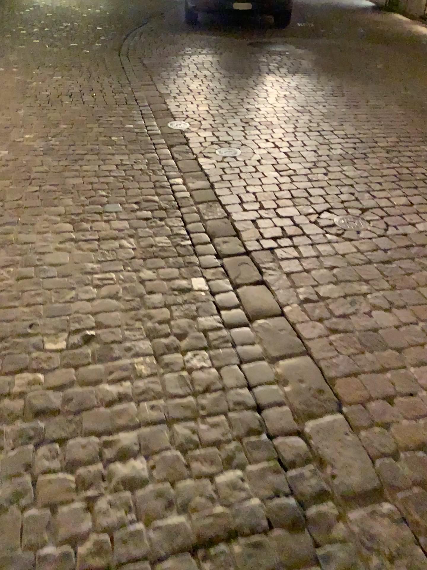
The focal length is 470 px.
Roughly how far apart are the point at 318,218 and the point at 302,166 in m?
0.78

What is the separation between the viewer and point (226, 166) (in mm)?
3291

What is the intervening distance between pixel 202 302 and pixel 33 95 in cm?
355

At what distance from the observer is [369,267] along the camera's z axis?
2271 millimetres

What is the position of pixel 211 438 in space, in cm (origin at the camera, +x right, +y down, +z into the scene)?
(0, 49, 144)

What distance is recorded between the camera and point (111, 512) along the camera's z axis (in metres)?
1.24

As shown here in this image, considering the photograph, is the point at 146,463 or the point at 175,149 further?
the point at 175,149

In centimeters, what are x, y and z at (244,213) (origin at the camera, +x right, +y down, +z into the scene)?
(18, -37, 271)

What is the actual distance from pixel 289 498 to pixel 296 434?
220 millimetres

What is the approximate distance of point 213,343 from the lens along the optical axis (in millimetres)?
1812

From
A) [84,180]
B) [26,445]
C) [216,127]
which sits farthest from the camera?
[216,127]

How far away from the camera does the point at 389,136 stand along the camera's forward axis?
13.0ft

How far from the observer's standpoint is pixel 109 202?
2758 millimetres

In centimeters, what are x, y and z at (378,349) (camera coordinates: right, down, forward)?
(63, 27, 180)

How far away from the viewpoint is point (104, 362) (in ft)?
5.52

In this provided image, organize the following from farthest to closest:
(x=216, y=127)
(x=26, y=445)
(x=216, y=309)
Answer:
1. (x=216, y=127)
2. (x=216, y=309)
3. (x=26, y=445)

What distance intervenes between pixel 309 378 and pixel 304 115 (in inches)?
130

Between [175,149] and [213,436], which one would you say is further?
[175,149]

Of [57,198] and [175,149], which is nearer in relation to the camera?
[57,198]

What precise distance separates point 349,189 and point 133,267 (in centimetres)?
158

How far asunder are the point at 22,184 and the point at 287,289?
1.80 metres

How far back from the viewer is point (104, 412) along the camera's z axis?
1.50m

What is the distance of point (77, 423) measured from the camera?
146cm
